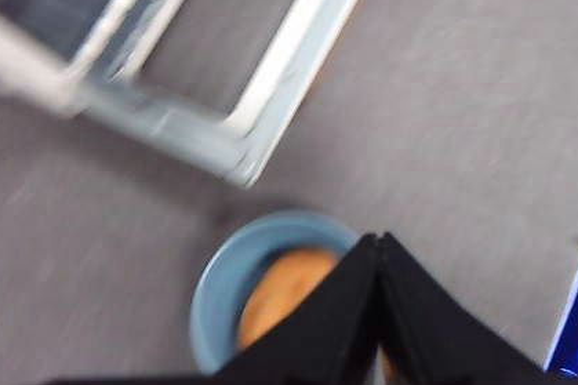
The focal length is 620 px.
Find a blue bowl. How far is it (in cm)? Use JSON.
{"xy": [239, 264], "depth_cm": 42.4}
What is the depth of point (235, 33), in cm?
53.0
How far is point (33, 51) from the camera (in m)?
0.422
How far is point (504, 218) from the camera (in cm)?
45.5
